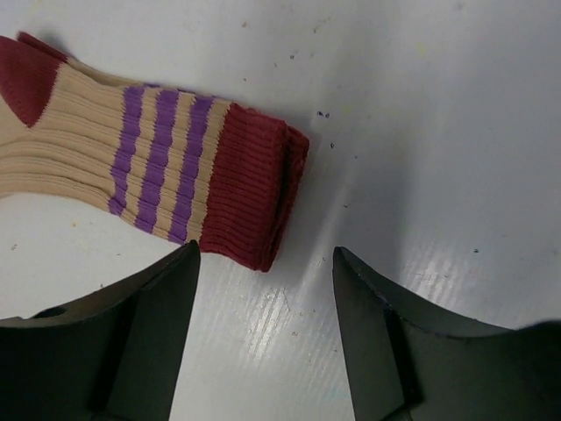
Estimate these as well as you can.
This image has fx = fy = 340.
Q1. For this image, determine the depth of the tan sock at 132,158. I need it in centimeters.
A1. The depth is 18.8 cm.

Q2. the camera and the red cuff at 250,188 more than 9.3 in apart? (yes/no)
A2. no

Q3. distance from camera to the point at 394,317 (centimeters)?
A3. Roughly 7.6 cm.

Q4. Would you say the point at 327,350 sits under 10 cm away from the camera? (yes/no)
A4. no

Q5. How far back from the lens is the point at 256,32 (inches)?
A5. The point at 256,32 sits about 6.9 in away.

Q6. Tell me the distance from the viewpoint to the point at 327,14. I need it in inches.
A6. It's about 6.5 in away.

